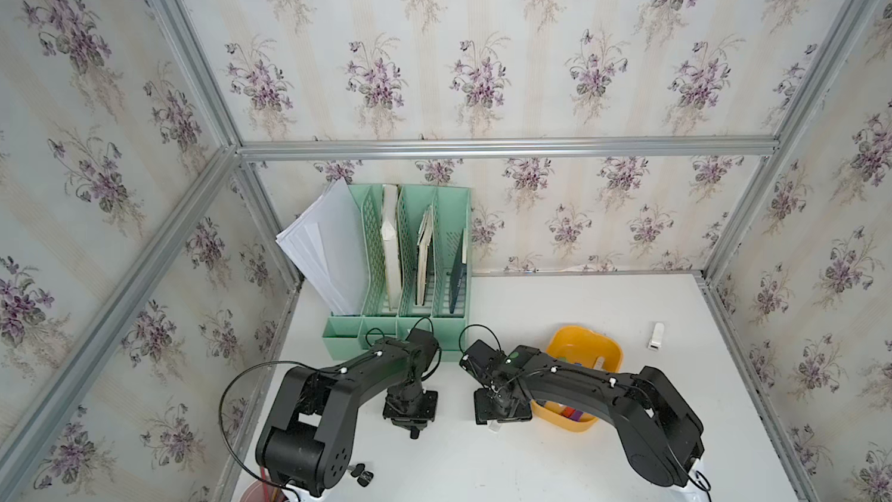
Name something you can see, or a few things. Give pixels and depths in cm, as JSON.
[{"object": "white usb drive", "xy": [482, 437], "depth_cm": 92.4}, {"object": "white usb drive", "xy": [408, 478], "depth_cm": 87.1}, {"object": "white paper stack", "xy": [329, 243], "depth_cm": 96.5}, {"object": "black binder clips", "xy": [365, 479], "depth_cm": 85.8}]
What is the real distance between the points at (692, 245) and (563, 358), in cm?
52.5
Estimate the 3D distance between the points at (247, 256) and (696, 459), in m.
1.028
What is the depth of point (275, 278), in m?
1.174
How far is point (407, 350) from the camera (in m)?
0.703
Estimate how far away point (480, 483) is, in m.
0.862
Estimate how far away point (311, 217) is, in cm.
93.6
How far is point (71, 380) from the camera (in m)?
0.564
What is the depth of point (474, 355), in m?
0.769
